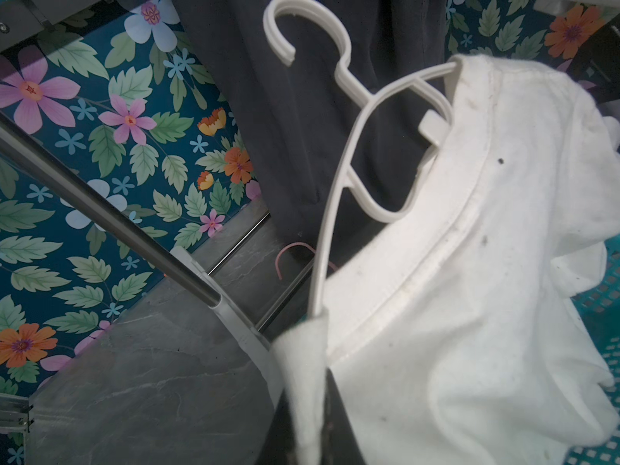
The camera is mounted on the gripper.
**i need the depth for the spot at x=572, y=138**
Maybe 7.3 inches.

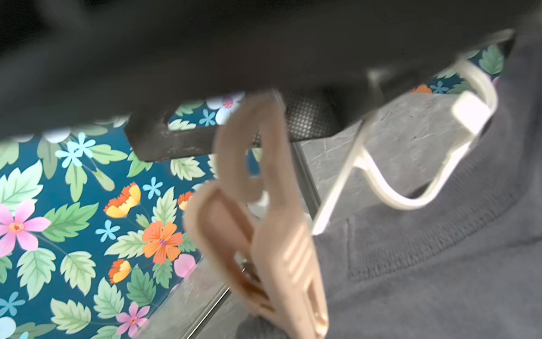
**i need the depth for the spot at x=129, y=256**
Maybe 20.5 inches.

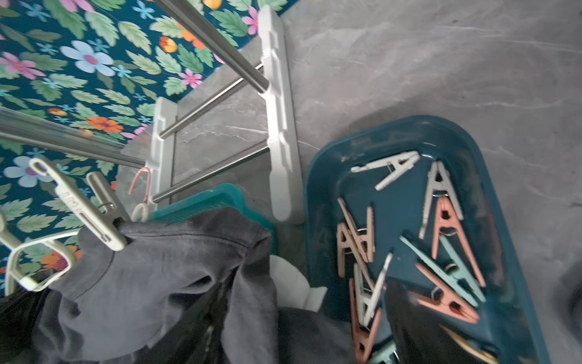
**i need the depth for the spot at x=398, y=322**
Maybe 3.2 inches.

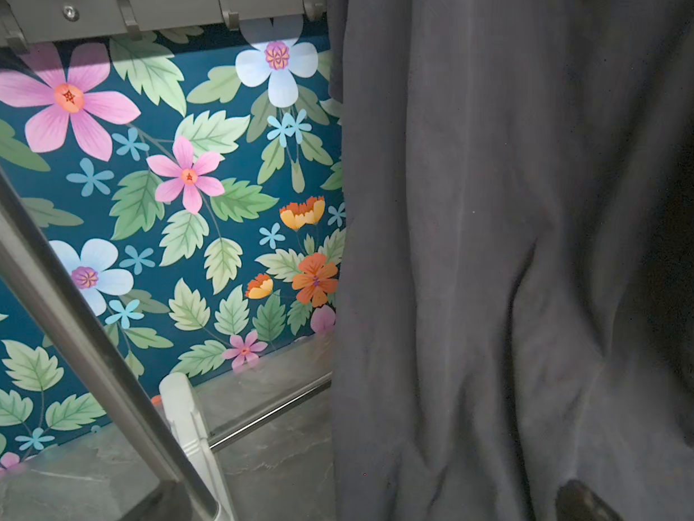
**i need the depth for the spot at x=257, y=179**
Maybe 18.0 inches.

